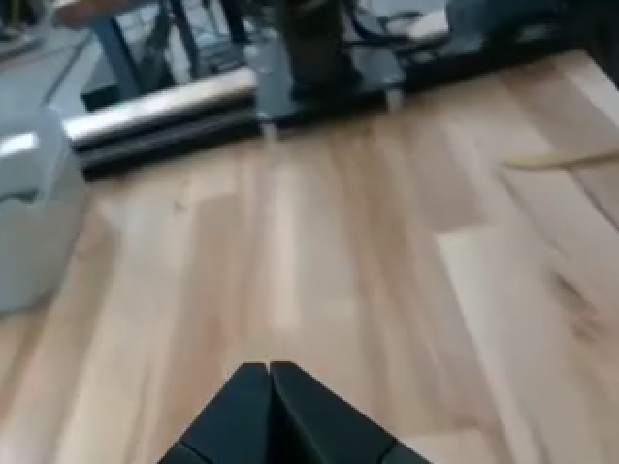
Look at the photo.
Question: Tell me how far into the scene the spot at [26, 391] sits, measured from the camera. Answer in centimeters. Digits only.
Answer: 36.4

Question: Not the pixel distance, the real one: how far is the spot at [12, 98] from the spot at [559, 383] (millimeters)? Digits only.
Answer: 4253

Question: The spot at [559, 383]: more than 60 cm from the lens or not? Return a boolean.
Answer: false

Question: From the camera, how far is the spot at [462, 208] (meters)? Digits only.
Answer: 0.417

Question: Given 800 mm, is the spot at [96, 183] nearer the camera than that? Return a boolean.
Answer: true

